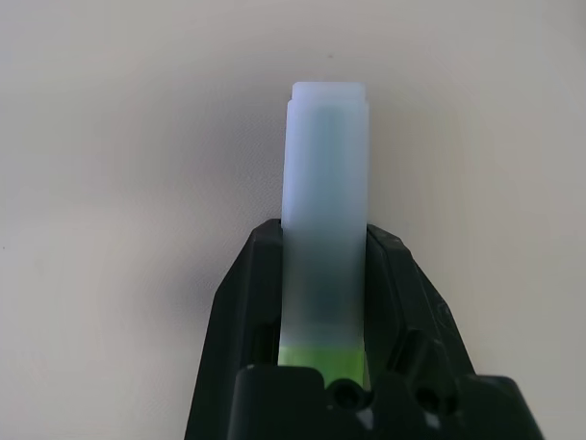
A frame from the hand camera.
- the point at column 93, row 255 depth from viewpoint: 121 mm
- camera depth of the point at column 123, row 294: 119 mm
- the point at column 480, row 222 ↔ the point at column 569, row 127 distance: 41 mm
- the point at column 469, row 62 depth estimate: 121 mm
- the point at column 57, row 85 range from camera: 125 mm
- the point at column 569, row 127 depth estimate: 118 mm
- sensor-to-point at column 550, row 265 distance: 114 mm
